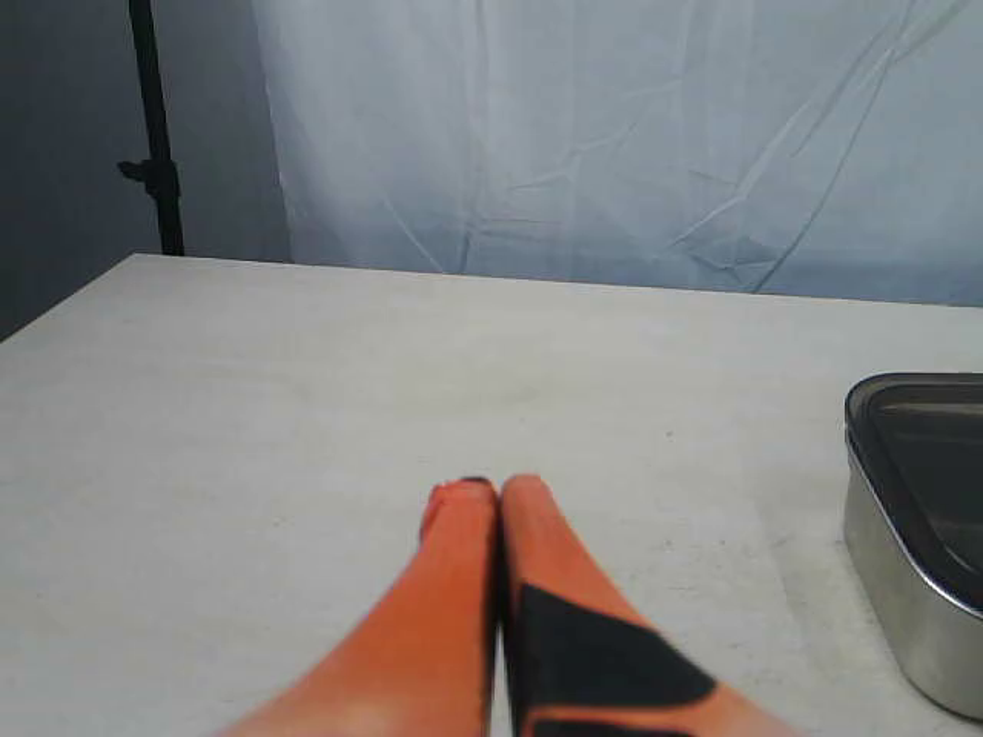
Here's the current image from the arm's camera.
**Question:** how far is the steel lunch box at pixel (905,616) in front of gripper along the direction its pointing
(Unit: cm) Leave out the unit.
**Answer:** 15.9

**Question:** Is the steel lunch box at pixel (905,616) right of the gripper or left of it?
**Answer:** right

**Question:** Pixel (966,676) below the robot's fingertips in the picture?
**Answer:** yes

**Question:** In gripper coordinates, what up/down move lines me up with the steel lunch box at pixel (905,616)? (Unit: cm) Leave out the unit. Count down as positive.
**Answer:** 15.2

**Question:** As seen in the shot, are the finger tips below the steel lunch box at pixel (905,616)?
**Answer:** no

